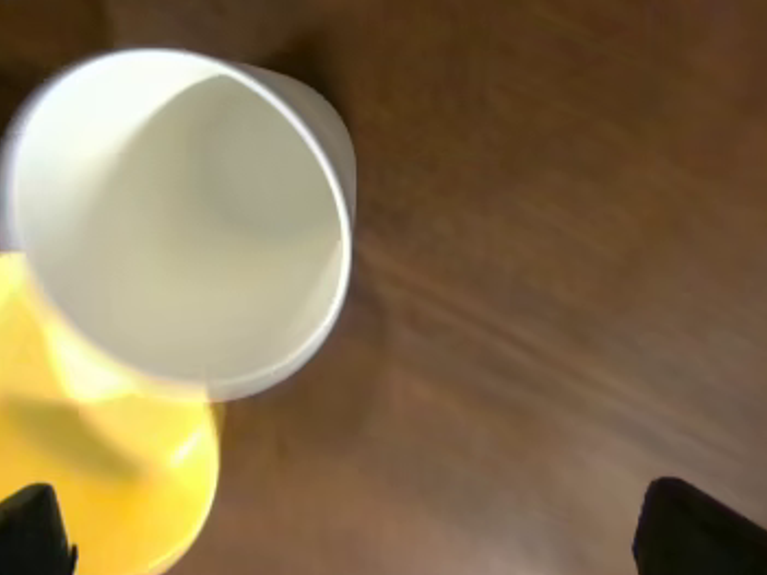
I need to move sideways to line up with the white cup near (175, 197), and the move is 5.9 cm to the left.
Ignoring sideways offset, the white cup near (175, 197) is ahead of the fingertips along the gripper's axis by 14.4 cm.
